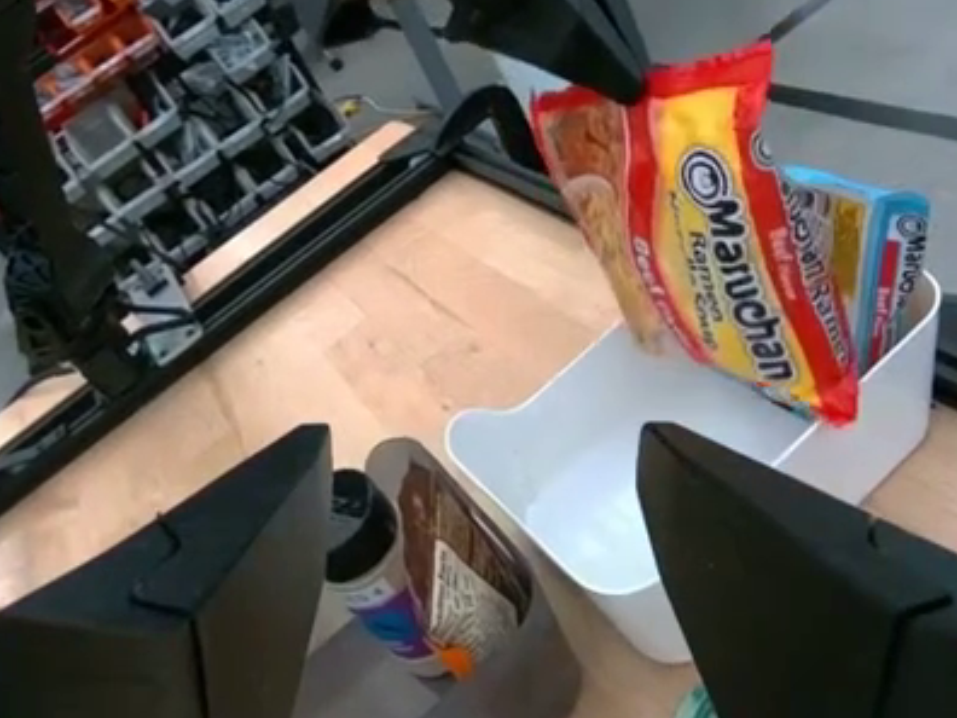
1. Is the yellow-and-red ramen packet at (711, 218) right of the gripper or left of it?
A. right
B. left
A. right
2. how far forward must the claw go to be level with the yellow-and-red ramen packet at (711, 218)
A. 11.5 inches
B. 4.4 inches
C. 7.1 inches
C. 7.1 inches
